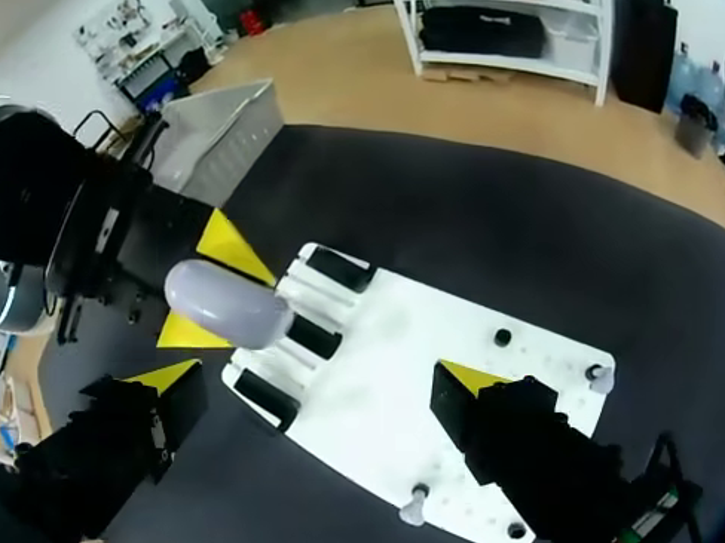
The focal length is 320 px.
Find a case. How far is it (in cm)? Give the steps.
Pixel: (228, 304)
Opposite edges: (214, 334), (240, 275)
Size in pixels = sqrt((240 - 214)^2 + (334 - 275)^2) = 64 px
Actual size ≈ 2.4 cm
Distance from the camera = focal length * actual size / size in pixels = 320 * 2.4 / 64 = 12.0 cm
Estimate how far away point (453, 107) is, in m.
1.42
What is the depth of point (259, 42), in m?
3.41
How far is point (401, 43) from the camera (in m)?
2.00
